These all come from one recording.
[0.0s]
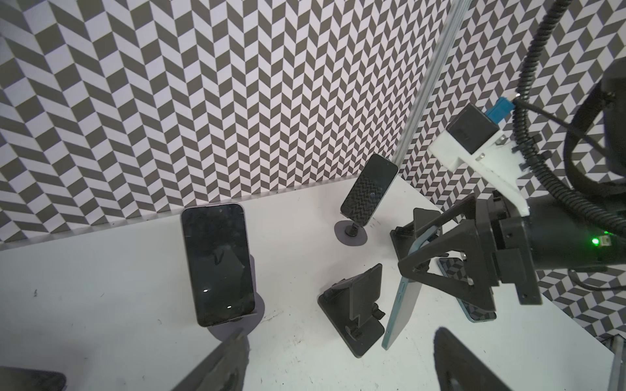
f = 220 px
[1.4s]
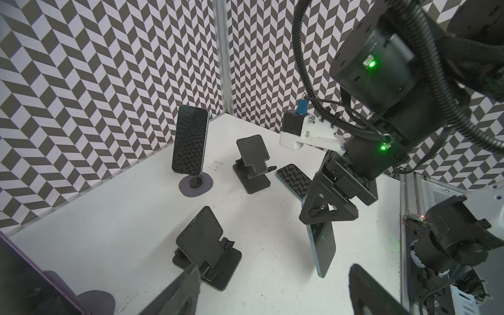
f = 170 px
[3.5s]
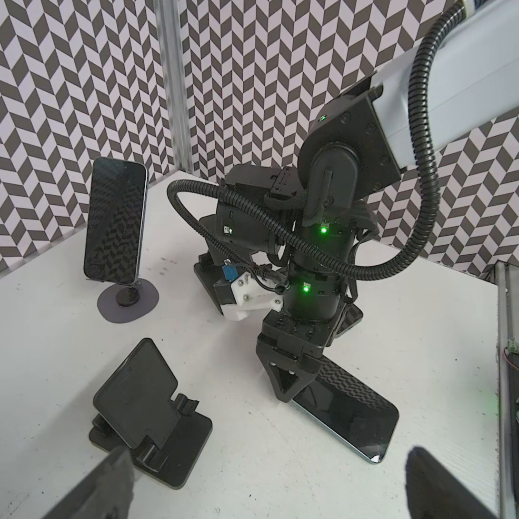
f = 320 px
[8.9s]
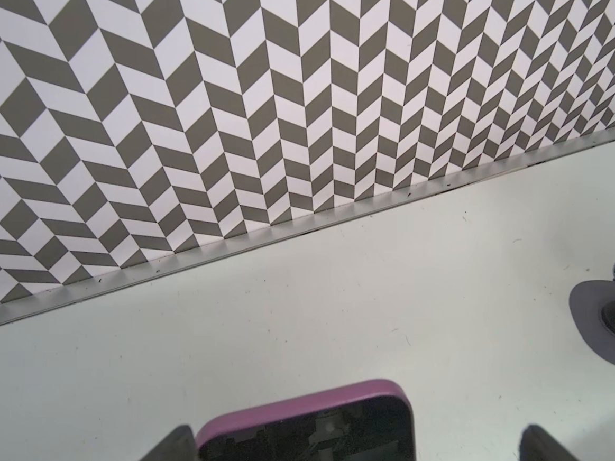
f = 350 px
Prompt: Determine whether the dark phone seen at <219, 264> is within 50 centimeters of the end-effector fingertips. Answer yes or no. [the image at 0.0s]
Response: yes

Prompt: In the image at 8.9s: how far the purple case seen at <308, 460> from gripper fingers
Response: about 3.3 centimeters

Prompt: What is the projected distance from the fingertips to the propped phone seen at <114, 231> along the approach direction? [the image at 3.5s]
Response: about 33.4 centimeters

